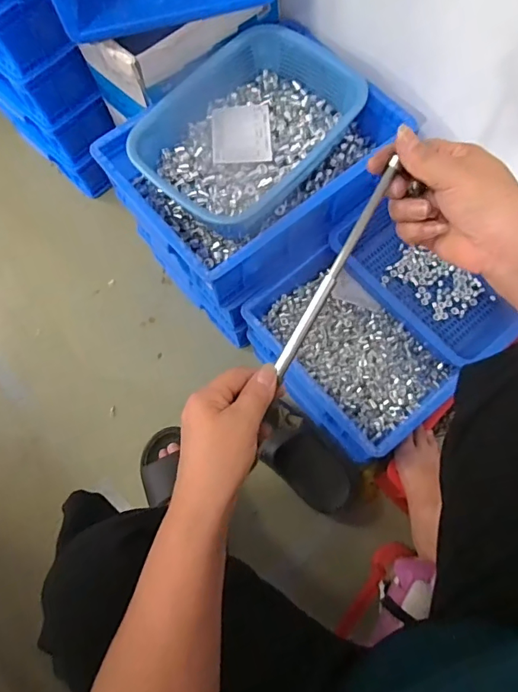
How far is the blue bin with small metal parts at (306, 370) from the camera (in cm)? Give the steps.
Edge pixels: (280, 281), (416, 427)
Real size ≈ 32.6 cm
Size in the image = sqrt((416 - 280)^2 + (427 - 281)^2) = 200 px
Focal length ≈ 470 px
Depth = focal length * real size / size in the image = 470 * 32.6 / 200 = 76.6 cm
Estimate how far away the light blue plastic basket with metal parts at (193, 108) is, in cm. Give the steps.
Edge pixels: (322, 46), (175, 201)
Real size ≈ 33.6 cm
Size in the image = sqrt((322 - 175)^2 + (201 - 46)^2) = 214 px
Depth = focal length * real size / size in the image = 470 * 33.6 / 214 = 73.8 cm
